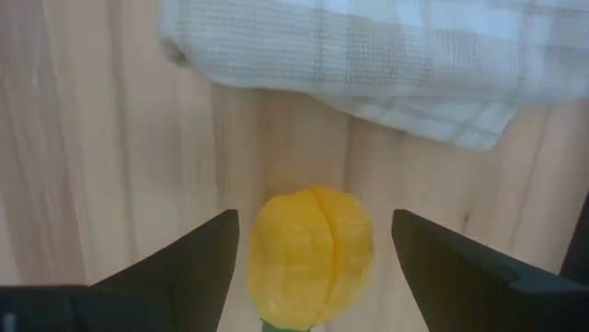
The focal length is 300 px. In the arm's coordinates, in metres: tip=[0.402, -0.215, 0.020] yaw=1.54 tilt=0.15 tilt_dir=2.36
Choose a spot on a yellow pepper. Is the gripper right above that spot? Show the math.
Yellow pepper: pixel (311, 258)
Going straight down, the gripper lands at: (321, 218)
Error right in the image ≈ -0.006 m
Error up in the image ≈ -0.009 m
Image right, in the arm's axes = (cos(yaw), sin(yaw)) = (cos(1.54), sin(1.54)) = (0.031, 1.000)
Image up, in the arm's axes = (-sin(yaw), cos(yaw)) = (-1.000, 0.031)
Move = error right × image right + error up × image up = -0.006 × (0.031, 1.000) + (-0.009) × (-1.000, 0.031) = (0.009, -0.006) m
New position = tip + move = (0.402, -0.215) + (0.009, -0.006) = (0.411, -0.221) m
Distance to move = √(0.009² + (-0.006)²) = 0.011 m
Lined up (within 0.02 m)? 0.011 < 0.02, so yes
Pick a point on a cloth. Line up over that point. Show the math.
Cloth: pixel (430, 65)
Going straight down, the gripper lands at: (321, 218)
Error right in the image ≈ 0.034 m
Error up in the image ≈ 0.053 m
Image right, in the arm's axes = (cos(yaw), sin(yaw)) = (cos(1.54), sin(1.54)) = (0.031, 1.000)
Image up, in the arm's axes = (-sin(yaw), cos(yaw)) = (-1.000, 0.031)
Move = error right × image right + error up × image up = 0.034 × (0.031, 1.000) + 0.053 × (-1.000, 0.031) = (-0.052, 0.036) m
New position = tip + move = (0.402, -0.215) + (-0.052, 0.036) = (0.350, -0.179) m
Distance to move = √((-0.052)² + 0.036²) = 0.063 m
Lined up to begin with (within 0.02 m)? 0.063 ≥ 0.02, so no
